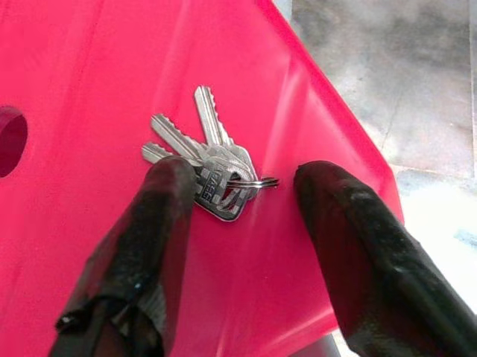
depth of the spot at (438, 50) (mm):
515
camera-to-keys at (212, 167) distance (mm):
105
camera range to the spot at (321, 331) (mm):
97
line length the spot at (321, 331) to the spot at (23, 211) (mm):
119
